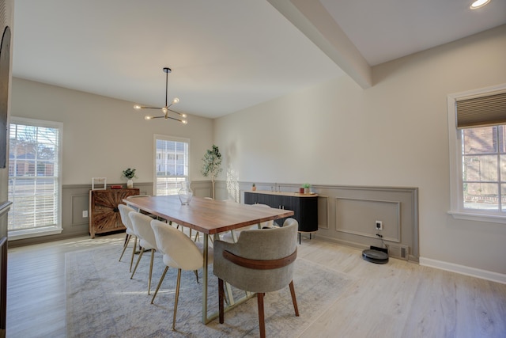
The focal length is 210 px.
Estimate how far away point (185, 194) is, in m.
2.605
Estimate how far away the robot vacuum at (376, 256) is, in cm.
285.5
